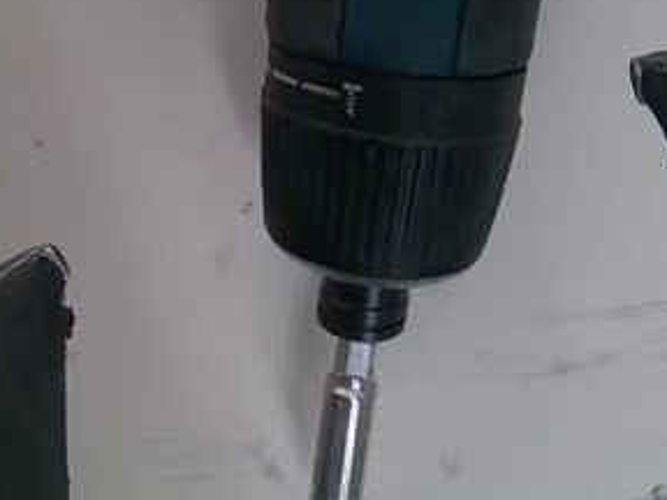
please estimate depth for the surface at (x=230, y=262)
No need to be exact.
168 mm.
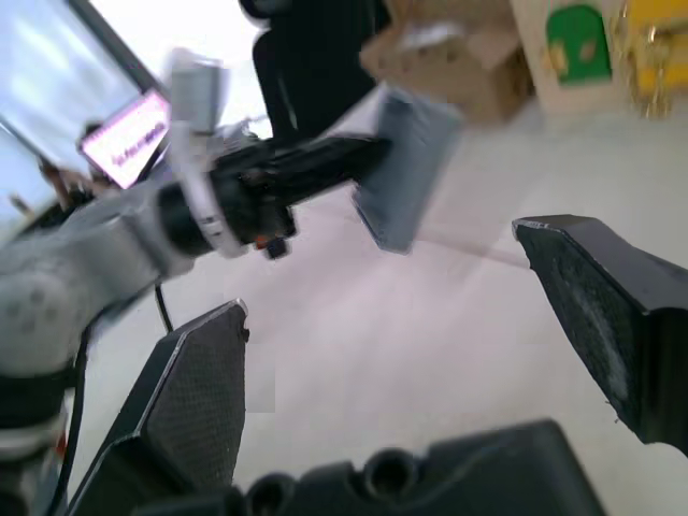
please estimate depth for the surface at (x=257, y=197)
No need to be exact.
251 mm.
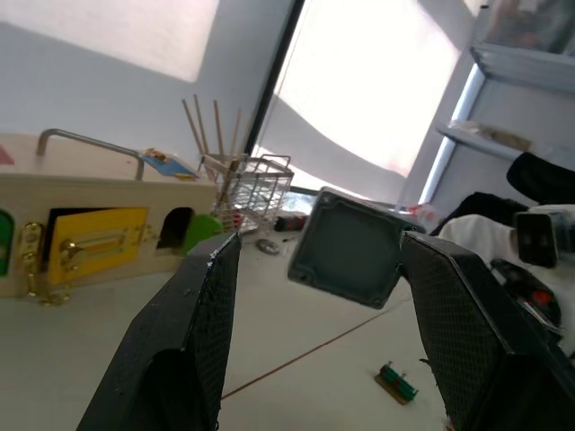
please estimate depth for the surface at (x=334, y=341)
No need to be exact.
475 mm.
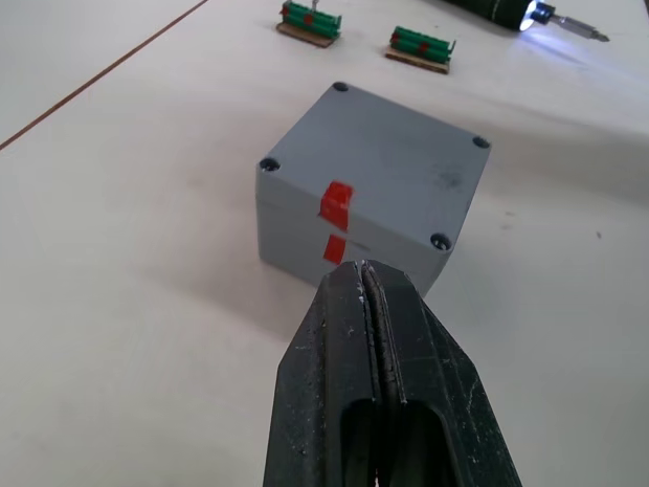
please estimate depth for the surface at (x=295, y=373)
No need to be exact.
64 mm.
